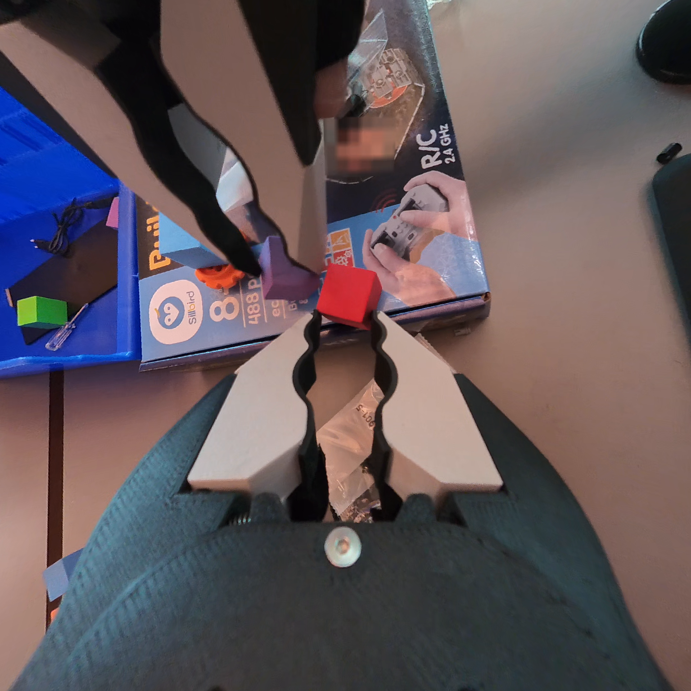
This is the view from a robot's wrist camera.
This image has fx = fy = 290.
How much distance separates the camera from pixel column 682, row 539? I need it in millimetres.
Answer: Roughly 160 millimetres from the viewpoint.
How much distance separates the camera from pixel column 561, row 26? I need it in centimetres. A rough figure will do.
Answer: Roughly 20 centimetres from the viewpoint.
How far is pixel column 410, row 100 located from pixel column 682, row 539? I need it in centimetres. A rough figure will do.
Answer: The distance is about 29 centimetres.
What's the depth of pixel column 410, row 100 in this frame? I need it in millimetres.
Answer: It's about 165 millimetres away.
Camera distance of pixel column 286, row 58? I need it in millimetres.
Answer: I'd estimate 63 millimetres.
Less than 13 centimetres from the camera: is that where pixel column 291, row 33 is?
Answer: yep
